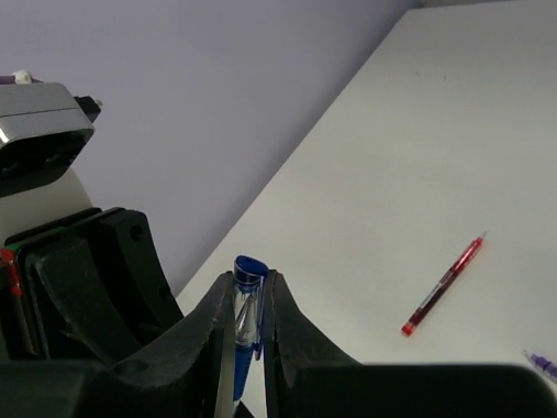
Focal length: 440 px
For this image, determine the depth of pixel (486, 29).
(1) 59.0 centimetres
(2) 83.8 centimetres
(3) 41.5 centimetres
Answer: 1
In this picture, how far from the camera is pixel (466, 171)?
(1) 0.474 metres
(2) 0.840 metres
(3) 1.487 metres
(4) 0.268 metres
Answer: 1
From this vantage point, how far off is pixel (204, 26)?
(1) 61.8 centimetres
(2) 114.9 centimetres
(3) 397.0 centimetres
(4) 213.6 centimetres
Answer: 1
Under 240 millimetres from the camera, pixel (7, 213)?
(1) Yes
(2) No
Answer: 1
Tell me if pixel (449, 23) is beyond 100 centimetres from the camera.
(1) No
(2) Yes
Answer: 1
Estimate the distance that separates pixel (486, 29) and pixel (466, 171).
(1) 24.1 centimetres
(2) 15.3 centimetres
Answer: 1
